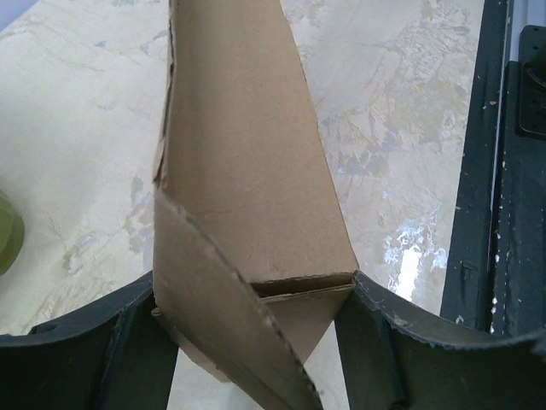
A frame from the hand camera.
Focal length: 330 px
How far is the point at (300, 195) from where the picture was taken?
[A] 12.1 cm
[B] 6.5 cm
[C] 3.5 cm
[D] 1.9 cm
A
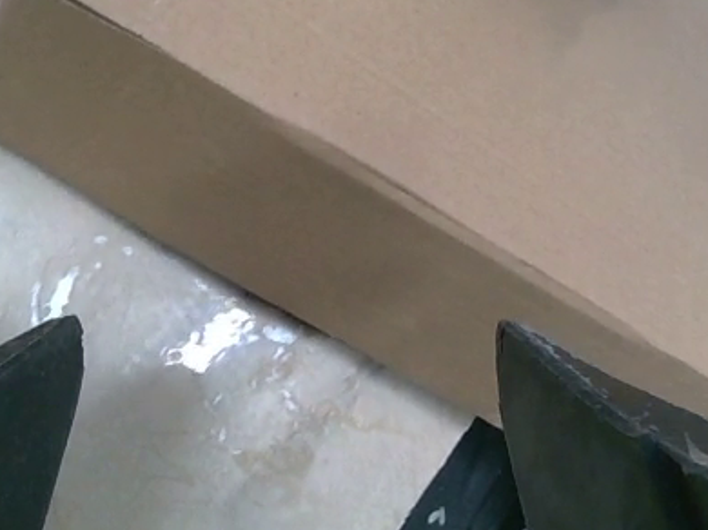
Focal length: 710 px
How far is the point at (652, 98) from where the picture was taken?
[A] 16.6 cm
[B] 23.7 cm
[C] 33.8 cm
B
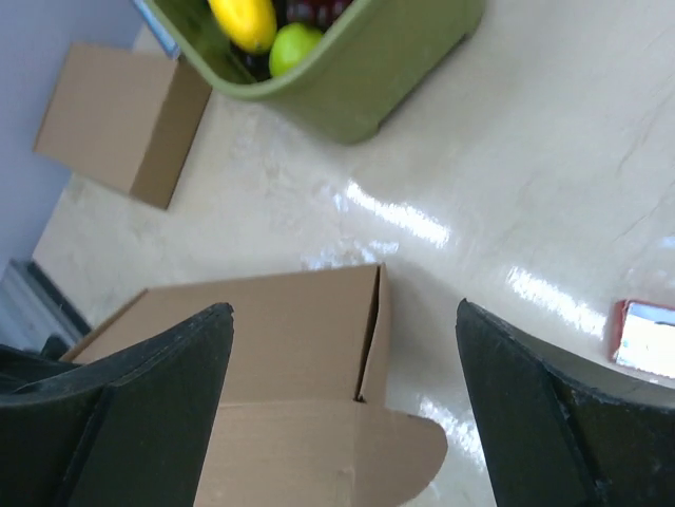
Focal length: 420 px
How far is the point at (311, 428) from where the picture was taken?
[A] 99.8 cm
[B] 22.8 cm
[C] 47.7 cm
B
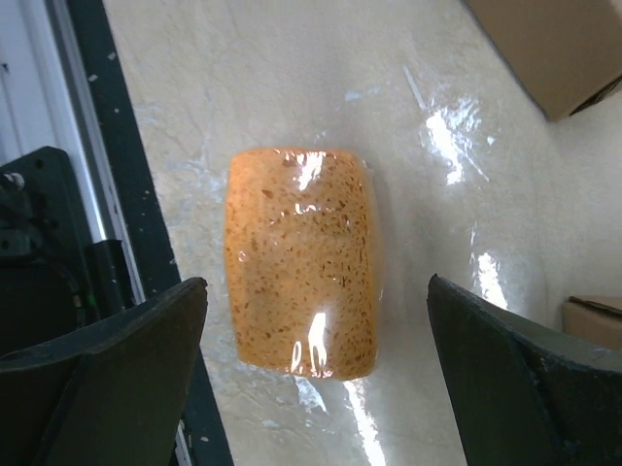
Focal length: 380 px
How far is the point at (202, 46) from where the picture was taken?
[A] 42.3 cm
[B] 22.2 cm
B
